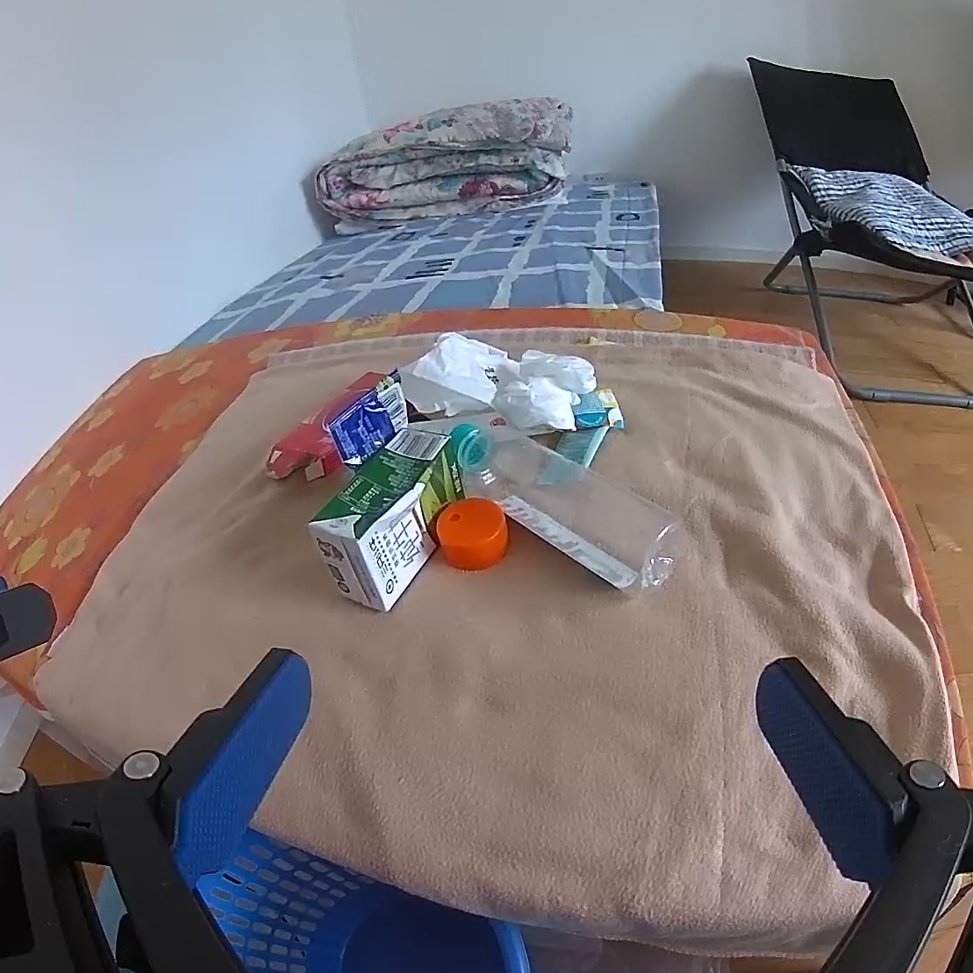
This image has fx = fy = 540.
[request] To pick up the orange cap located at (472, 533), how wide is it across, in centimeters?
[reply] 4.9 cm
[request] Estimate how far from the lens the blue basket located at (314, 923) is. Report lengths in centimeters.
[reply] 35.7 cm
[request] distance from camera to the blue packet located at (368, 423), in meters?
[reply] 0.349 m
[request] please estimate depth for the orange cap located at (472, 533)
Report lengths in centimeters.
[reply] 34.7 cm
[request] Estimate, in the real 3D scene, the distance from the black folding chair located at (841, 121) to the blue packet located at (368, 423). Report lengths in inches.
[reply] 66.3 in
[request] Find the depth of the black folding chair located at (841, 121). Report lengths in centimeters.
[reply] 111.9 cm
